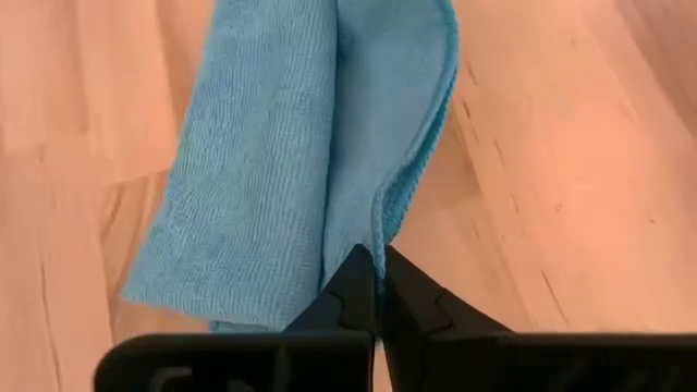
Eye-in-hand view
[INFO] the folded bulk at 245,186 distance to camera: 15.8 centimetres
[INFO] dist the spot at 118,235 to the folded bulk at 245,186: 7.5 centimetres
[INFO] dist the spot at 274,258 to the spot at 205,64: 10.8 centimetres
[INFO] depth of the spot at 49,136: 19.0 centimetres
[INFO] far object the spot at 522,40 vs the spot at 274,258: the spot at 522,40
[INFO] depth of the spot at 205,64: 17.9 centimetres
